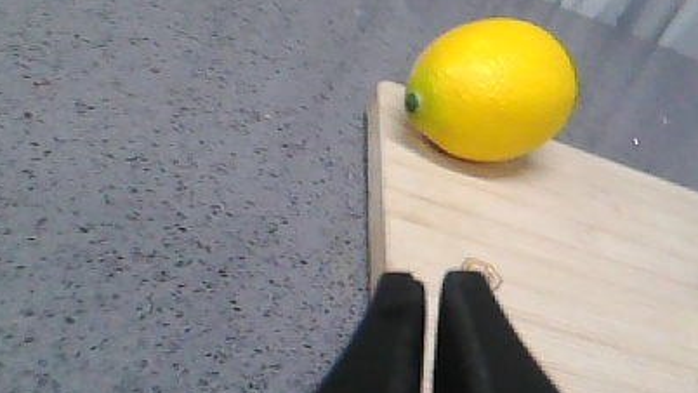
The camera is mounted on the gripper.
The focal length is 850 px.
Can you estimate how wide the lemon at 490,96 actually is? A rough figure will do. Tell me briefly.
roughly 8 centimeters
